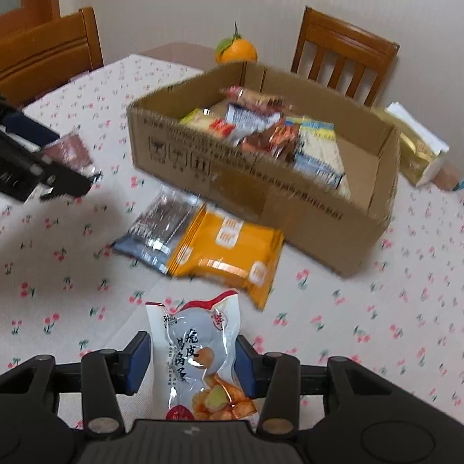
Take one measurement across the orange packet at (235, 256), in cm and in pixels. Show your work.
Real span ≈ 8.2 cm
Edges: (182, 236), (275, 272)
Span in pixels = √((275 − 182)² + (272 − 236)²) = 100 px
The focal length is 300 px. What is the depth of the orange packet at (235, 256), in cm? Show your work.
Depth = focal length × real span ÷ span in pixels = 300 × 8.2 ÷ 100 = 24.6 cm
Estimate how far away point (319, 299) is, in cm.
23.9
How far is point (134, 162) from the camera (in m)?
0.300
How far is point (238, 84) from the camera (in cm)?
38.4
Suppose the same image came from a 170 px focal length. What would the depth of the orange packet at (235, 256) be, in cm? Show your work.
Depth = focal length × real span ÷ span in pixels = 170 × 8.2 ÷ 100 = 13.9 cm
